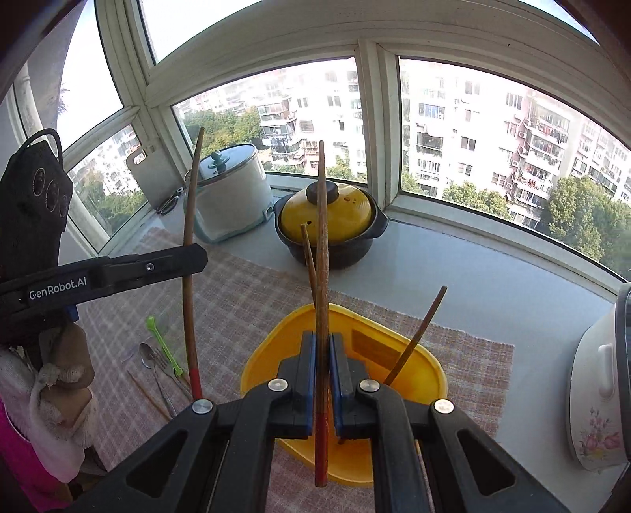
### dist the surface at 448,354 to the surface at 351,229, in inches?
8.7 in

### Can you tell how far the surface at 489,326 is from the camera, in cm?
Roughly 28.7 cm from the viewpoint.

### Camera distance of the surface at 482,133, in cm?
I'd say 28.3 cm.

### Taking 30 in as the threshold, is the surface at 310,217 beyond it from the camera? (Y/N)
N.

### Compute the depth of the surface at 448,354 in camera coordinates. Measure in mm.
The depth is 278 mm.

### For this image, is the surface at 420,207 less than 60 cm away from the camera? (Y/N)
Y.

